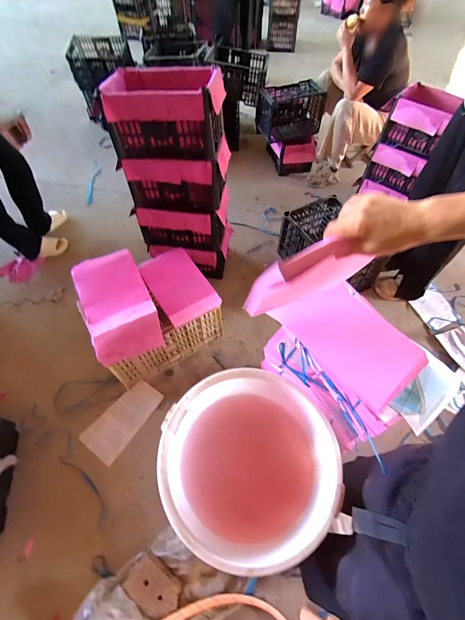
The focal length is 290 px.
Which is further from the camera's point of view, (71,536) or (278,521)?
(71,536)

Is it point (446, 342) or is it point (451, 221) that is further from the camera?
point (446, 342)

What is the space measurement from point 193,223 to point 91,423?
39.14 inches

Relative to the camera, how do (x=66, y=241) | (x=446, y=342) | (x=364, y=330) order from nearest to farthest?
(x=364, y=330)
(x=446, y=342)
(x=66, y=241)

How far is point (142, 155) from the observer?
1.09 metres

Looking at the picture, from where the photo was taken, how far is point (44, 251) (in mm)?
1704

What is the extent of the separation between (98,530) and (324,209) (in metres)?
1.77

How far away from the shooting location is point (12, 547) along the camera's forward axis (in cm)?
101.3

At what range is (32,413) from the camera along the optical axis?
1230mm

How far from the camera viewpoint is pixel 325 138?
2.16 m

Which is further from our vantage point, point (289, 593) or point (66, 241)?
point (66, 241)

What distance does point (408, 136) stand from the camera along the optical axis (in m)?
1.53

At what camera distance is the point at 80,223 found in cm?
184.7

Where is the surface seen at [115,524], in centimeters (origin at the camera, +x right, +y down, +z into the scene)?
(-44.3, 80.9, 108.1)

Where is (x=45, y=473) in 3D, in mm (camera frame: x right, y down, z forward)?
(-749, 655, 1148)

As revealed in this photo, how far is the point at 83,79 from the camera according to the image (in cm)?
216.0

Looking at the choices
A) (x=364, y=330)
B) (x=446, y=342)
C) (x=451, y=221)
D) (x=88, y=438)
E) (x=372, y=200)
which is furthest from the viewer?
(x=446, y=342)

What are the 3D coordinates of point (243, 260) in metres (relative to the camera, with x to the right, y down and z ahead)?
(0.066, -0.294, 1.716)

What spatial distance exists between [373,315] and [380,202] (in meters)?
0.49

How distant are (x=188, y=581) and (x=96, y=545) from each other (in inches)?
14.21

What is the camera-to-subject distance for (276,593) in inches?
38.28

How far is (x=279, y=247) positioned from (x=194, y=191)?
69.3 centimetres

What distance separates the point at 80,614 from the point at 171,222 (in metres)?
1.42
